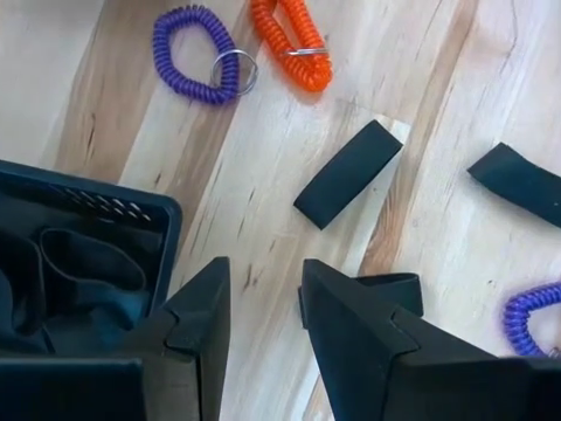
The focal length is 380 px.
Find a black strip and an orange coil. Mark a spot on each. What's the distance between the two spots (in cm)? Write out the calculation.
Black strip: at (552, 198), depth: about 17.2 cm
Orange coil: at (309, 68), depth: about 18.5 cm
Offset in the image plane: about 12.7 cm
Depth offset = 18.5 - 17.2 = 1.3 cm
Distance = sqrt(offset in the image plane^2 + depth offset^2) = sqrt(12.7^2 + 1.3^2) = 12.8 cm
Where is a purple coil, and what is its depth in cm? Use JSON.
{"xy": [178, 21], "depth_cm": 19.5}
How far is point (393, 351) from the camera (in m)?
0.059
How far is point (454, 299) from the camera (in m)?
0.189
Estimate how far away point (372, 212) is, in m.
0.192
